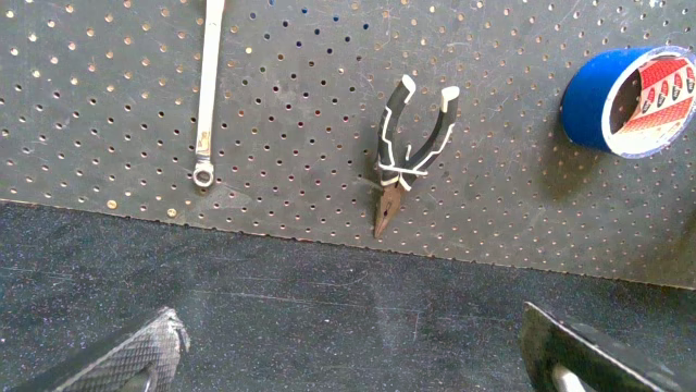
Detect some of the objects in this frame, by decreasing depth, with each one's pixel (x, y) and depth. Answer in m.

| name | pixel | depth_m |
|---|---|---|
| needle nose pliers | [398, 178] | 0.330 |
| silver wrench | [203, 170] | 0.324 |
| blue tape roll | [587, 103] | 0.317 |

